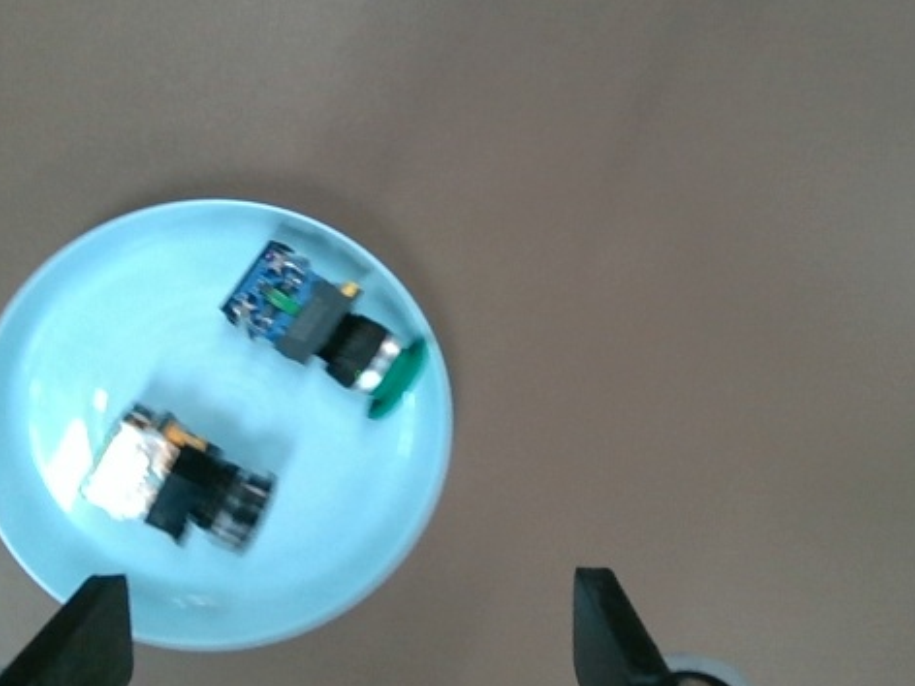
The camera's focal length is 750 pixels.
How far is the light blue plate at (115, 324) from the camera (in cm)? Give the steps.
Actual size ≈ 18.5 cm
Edge pixels: (2, 318), (423, 528)
Size in pixels = √((423 - 2)² + (528 - 318)²) = 470 px
Depth = focal length × actual size / size in pixels = 750 × 18.5 / 470 = 29.5 cm
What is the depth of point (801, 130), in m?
0.342
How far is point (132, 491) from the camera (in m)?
0.284
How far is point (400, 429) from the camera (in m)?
0.324
